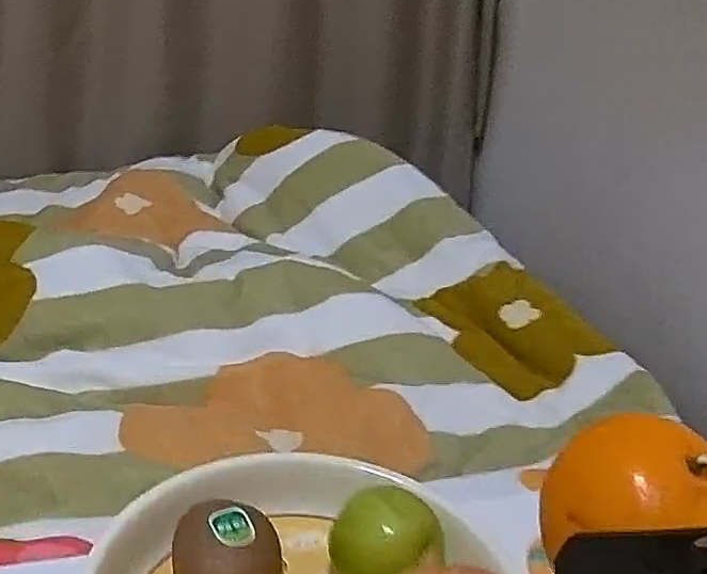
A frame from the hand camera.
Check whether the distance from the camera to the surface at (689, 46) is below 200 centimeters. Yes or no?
Yes
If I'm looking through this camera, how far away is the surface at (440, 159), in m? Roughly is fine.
1.52
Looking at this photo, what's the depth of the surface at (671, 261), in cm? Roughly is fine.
110
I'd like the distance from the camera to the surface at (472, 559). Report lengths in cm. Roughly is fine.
36
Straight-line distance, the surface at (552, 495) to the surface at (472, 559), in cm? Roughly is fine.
18
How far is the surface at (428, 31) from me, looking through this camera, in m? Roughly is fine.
1.42
